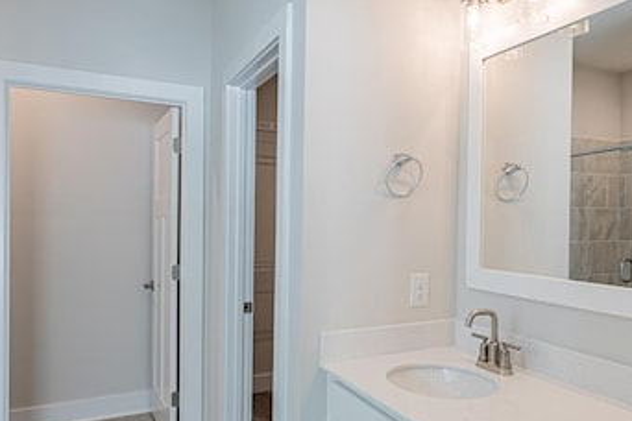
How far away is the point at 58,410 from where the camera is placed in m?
3.69

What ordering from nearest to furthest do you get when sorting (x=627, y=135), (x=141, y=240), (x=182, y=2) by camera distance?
(x=627, y=135)
(x=182, y=2)
(x=141, y=240)

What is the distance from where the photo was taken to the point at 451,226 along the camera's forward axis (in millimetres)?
1963

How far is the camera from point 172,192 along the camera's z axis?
316 centimetres

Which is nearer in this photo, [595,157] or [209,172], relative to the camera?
[595,157]

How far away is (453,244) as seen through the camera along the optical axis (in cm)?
197

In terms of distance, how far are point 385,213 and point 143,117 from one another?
8.51 ft

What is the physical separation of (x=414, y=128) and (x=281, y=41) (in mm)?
544

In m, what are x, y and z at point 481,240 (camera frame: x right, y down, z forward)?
(0.60, 0.11, 1.86)

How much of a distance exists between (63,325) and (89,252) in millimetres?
494

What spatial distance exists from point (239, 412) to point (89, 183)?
1.98m

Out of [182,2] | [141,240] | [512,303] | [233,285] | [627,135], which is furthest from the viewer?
[141,240]

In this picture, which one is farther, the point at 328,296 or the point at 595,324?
the point at 328,296

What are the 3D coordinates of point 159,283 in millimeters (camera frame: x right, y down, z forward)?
(-938, 460, 3525)

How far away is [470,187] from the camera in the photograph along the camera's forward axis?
1.90m

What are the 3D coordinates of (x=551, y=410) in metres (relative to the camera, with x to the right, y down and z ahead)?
(0.60, 0.51, 1.27)

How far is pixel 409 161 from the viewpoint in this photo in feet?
6.19

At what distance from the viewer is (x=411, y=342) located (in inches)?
74.0

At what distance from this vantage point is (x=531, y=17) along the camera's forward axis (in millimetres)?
1663

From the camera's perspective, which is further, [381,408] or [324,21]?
[324,21]

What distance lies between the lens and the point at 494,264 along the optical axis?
1798 millimetres

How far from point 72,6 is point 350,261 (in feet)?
6.82

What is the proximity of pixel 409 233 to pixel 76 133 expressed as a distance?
2.72 meters
